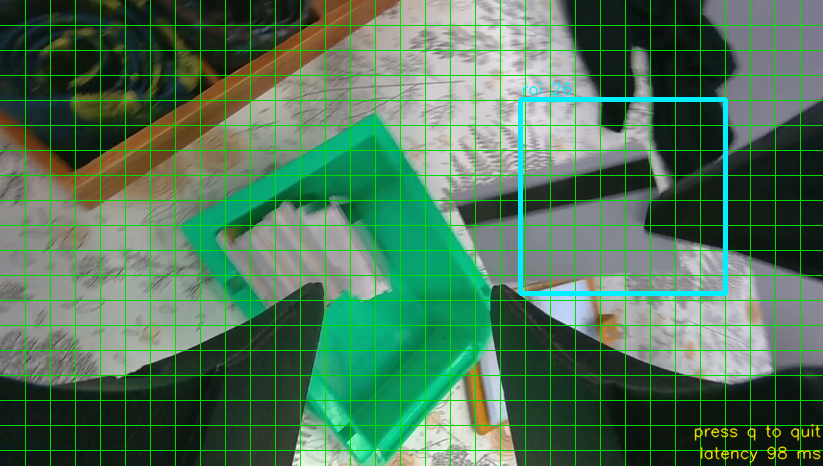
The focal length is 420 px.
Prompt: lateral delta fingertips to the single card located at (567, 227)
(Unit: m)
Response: right by 0.064 m

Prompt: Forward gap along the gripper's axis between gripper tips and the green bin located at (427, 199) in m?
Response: approximately 0.093 m

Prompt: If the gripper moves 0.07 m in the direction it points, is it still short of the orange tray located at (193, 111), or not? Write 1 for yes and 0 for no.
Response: 1

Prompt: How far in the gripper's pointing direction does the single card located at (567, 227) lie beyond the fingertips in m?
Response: approximately 0.029 m

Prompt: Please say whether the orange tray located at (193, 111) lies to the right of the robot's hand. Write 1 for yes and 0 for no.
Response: 0

